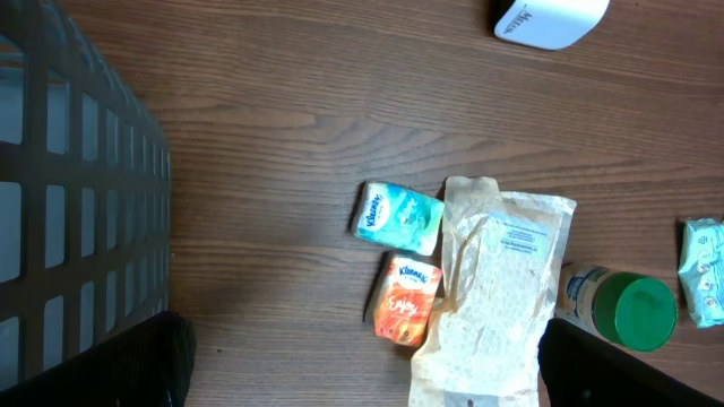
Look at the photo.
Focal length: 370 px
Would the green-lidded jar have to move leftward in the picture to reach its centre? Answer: Yes
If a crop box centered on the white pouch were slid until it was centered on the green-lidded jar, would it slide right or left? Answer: Right
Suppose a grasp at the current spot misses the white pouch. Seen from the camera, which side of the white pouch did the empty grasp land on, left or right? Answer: Left
